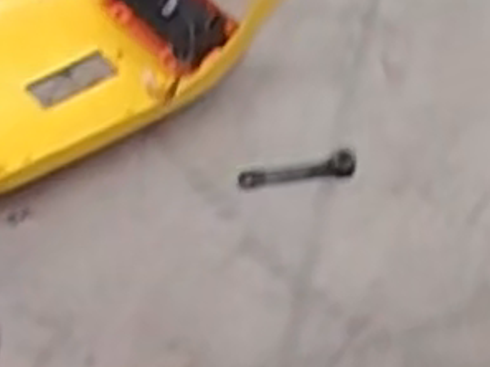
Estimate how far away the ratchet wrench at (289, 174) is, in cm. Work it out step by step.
Edge pixels: (238, 186), (357, 161)
Actual size across the view ≈ 12.9 cm
Apparent size = sqrt((357 - 238)^2 + (186 - 161)^2) = 122 px
Focal length ≈ 1130 px
Depth = focal length * actual size / apparent size = 1130 * 12.9 / 122 = 119.5 cm
